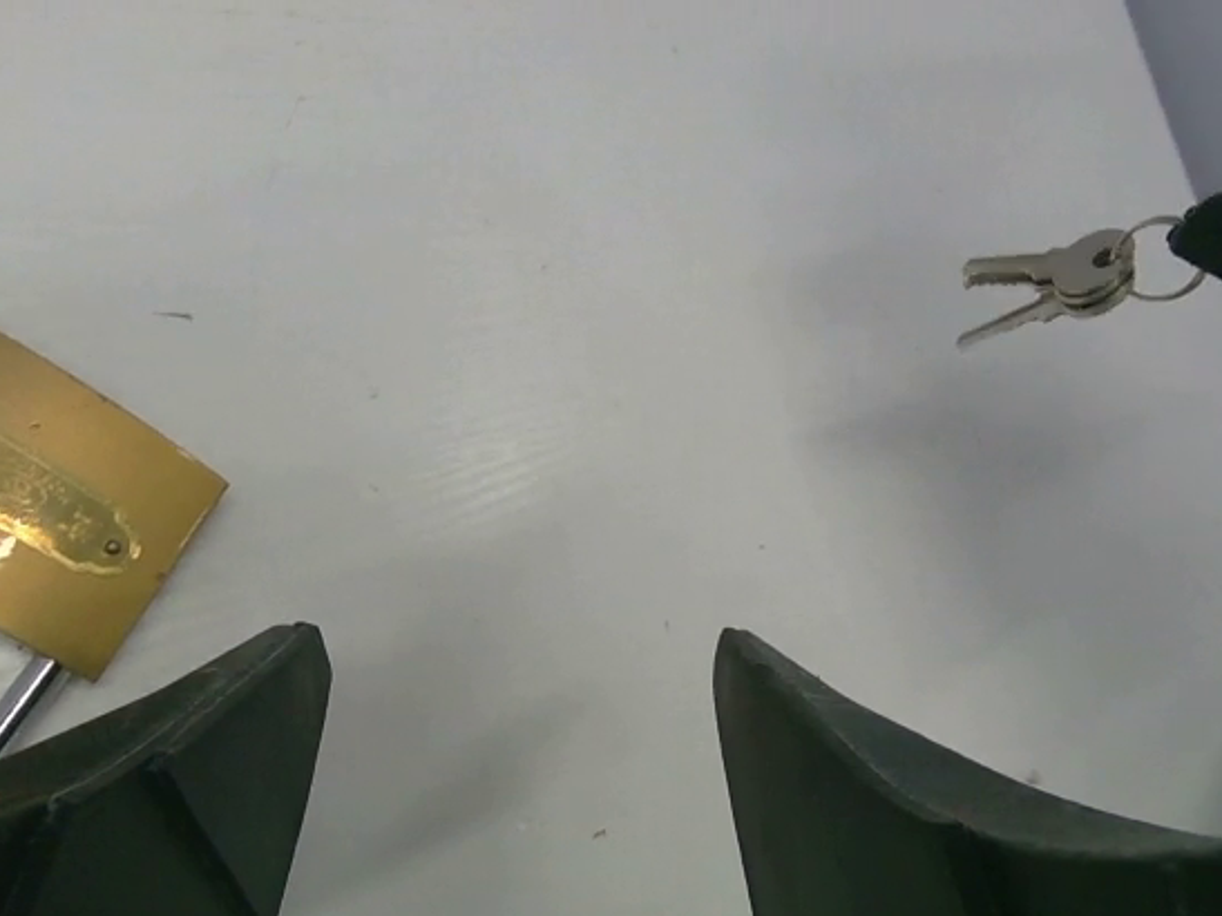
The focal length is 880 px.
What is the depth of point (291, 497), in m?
0.21
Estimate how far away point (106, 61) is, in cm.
20.9
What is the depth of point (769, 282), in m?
0.31
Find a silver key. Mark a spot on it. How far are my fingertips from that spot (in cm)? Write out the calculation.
Where the fingertips would meet: at (516, 640), depth ≈ 15.0 cm
Silver key: at (1082, 278), depth ≈ 21.6 cm
Forward = object depth - fingertip depth = 21.6 - 15.0 = 6.6 cm
Right of the fingertips ≈ 13.9 cm
Down from the fingertips ≈ -8.3 cm
Straight-line distance = sqrt(forward^2 + right^2 + down^2) = sqrt(6.6^2 + 13.9^2 + (-8.3)^2) = 17.5 cm
